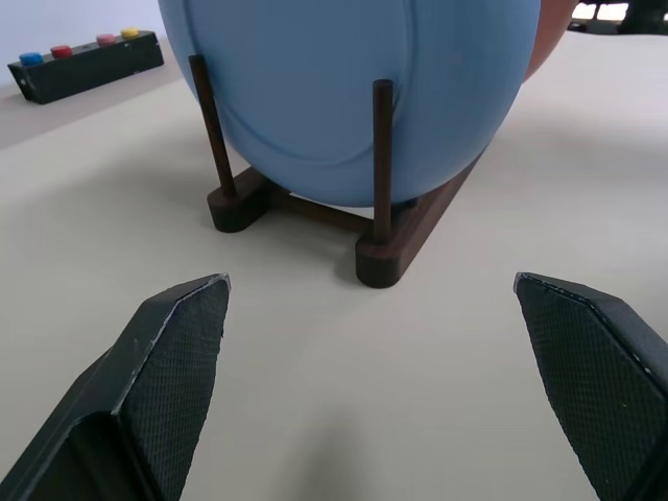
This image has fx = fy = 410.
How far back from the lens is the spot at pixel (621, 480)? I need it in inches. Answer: 2.5
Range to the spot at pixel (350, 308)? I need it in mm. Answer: 201
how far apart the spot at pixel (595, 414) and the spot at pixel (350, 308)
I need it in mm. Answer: 136
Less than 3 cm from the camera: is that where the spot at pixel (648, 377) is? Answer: No
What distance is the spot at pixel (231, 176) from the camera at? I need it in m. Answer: 0.253
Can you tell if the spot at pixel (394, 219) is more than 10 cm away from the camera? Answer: Yes
